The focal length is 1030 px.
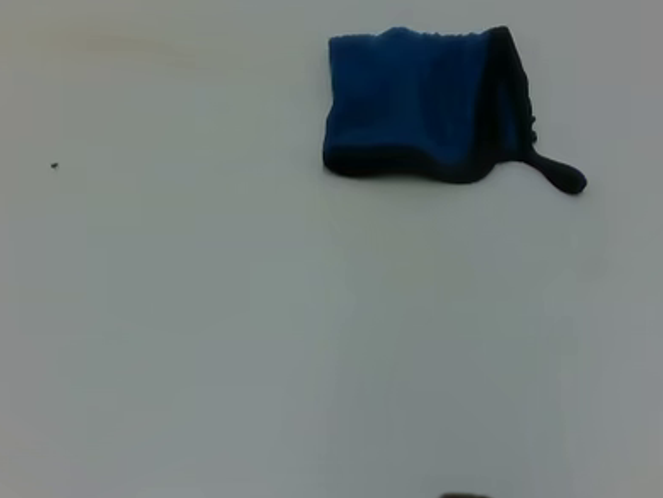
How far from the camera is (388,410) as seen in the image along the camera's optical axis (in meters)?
0.507

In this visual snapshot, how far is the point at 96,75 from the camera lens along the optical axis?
626mm

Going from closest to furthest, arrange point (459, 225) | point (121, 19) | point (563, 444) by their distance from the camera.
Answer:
point (563, 444) → point (459, 225) → point (121, 19)

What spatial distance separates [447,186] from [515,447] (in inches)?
6.28

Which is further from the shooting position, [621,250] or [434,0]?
[434,0]

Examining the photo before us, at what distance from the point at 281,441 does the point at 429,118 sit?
0.697 ft

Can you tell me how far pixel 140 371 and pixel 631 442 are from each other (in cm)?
24.3

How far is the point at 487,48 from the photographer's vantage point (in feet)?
1.992

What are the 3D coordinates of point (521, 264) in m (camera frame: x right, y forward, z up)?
(0.102, 0.564, -0.008)

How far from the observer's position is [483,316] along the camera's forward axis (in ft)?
1.786

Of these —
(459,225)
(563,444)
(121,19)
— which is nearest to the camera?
(563,444)

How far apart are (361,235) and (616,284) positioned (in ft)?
0.454

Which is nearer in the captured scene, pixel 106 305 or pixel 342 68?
pixel 106 305

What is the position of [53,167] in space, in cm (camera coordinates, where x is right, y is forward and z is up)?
(-15.8, 58.5, 4.6)

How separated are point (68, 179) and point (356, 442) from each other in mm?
225

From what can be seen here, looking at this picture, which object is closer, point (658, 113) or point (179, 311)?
point (179, 311)

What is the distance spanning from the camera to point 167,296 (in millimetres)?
537

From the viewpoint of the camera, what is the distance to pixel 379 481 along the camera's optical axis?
0.490m

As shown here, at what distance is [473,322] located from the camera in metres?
0.542

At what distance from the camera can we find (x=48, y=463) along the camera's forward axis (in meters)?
0.479

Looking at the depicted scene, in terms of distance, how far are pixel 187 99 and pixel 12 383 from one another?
20.7cm

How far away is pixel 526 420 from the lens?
1.681 ft

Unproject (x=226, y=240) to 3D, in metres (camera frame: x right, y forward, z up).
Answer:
(-0.057, 0.563, 0.005)
